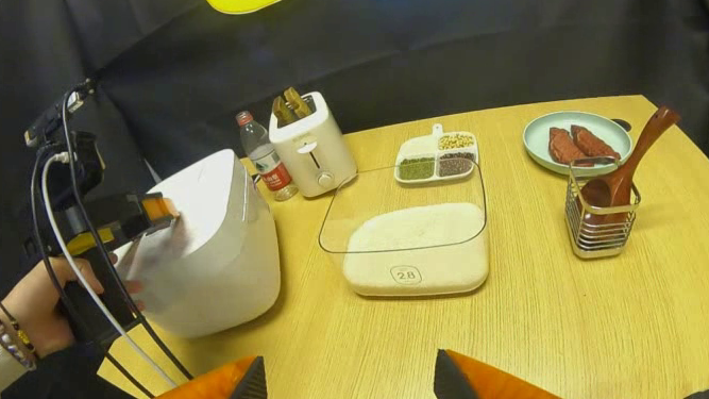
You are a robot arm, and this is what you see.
From the camera, how far is the point at (215, 244)?

36.0 cm

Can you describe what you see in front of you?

I see a light wooden table with kitchen items on it, including a white toaster, a bottle, a clear-topped container, a divided dish, a plate of food and a wire basket, while a hand holds a gripper device by a large white container on the left.

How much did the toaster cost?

I can't tell the toaster's price from the photo.

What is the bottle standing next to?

The bottle is standing next to the white toaster.

